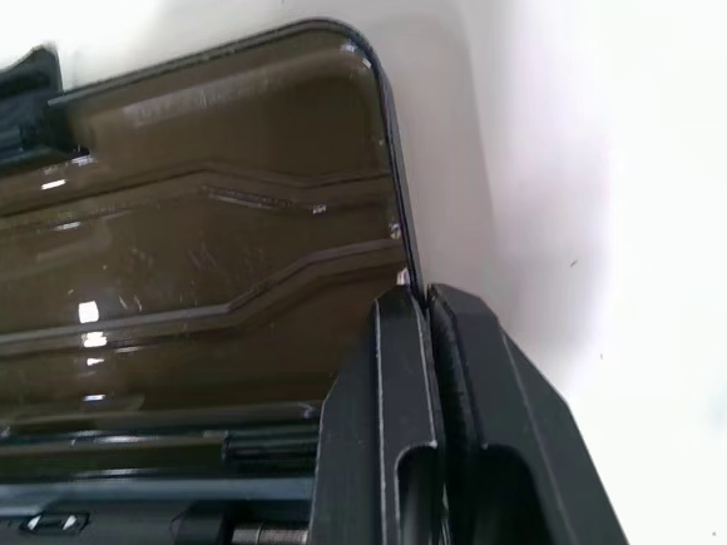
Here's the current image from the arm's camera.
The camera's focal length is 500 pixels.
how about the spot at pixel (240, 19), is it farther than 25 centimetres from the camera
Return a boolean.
false
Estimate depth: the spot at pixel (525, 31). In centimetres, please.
10.1 centimetres
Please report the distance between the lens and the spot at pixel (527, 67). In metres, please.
0.101 metres
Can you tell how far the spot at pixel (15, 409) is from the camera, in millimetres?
129 millimetres
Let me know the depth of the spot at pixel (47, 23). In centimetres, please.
12.1 centimetres
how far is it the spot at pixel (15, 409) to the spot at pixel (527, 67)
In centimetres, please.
15.1 centimetres
